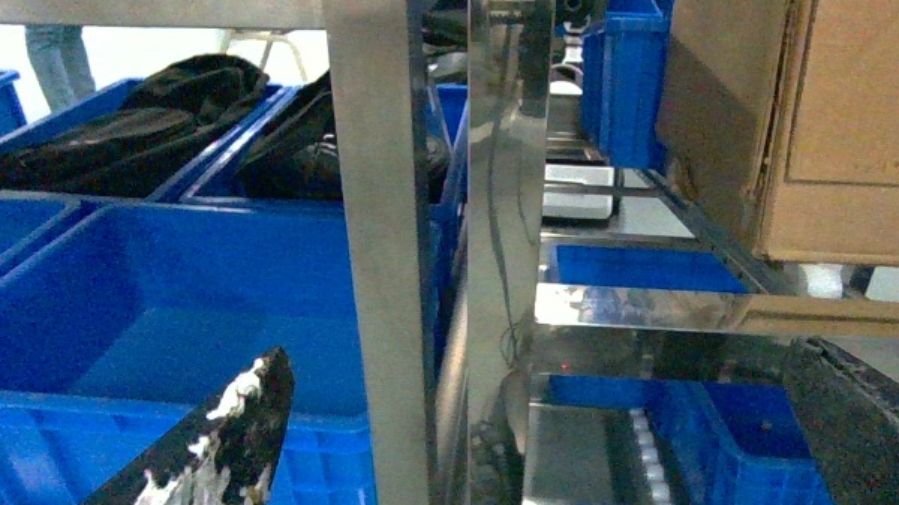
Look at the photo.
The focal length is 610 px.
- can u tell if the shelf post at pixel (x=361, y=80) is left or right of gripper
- left
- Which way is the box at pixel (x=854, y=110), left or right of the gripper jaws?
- right
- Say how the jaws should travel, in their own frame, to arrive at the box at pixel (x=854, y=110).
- right by 7.8 inches, down by 1.9 inches and forward by 10.0 inches
